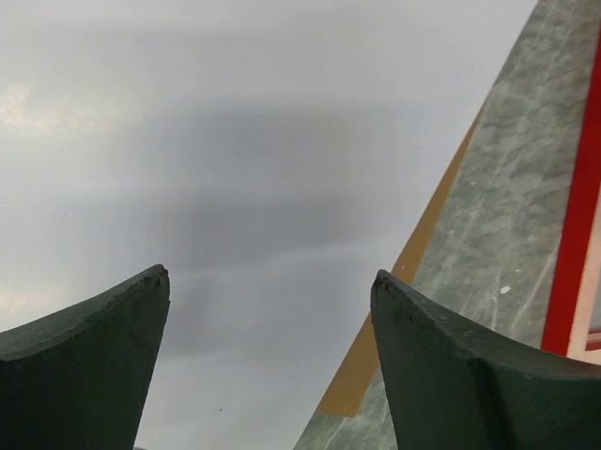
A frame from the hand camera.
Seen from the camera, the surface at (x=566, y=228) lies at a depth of 28.3 cm.
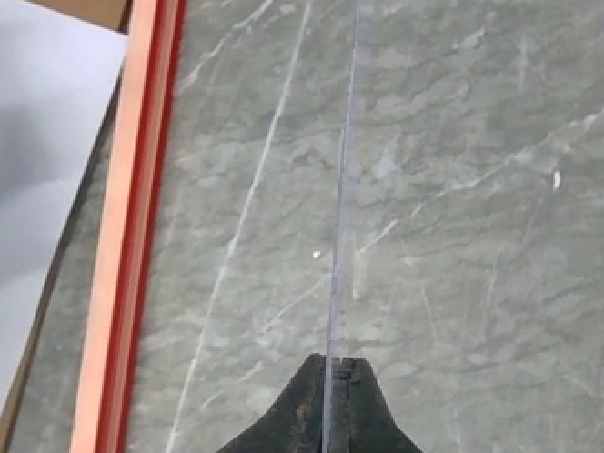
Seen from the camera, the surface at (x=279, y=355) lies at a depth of 42.7 cm.
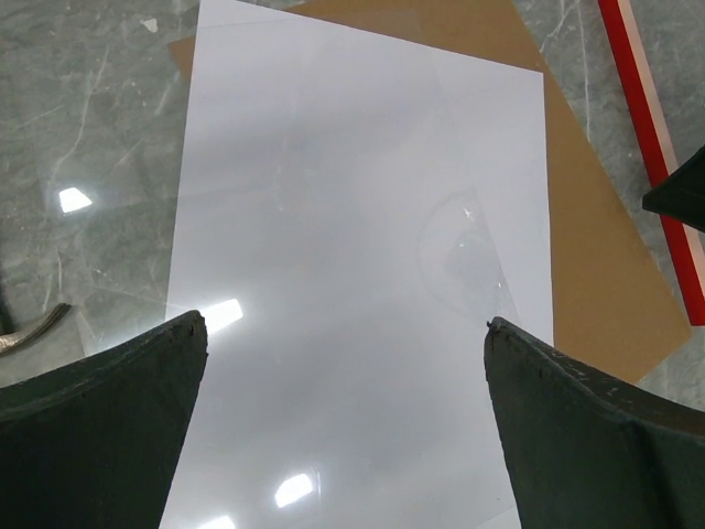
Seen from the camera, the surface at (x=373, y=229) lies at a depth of 36.3 cm.
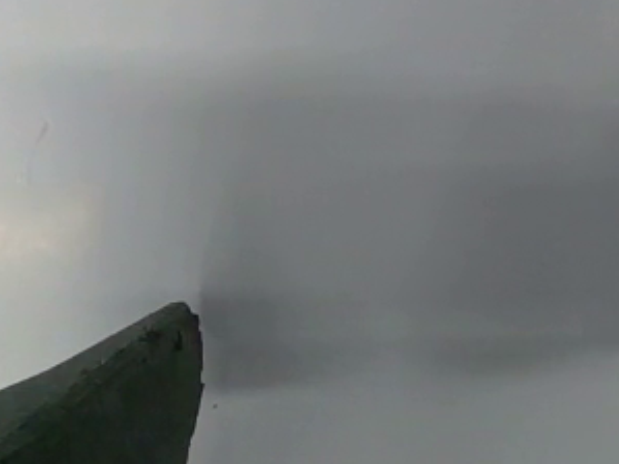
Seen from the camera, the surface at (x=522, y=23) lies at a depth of 14.3 cm.
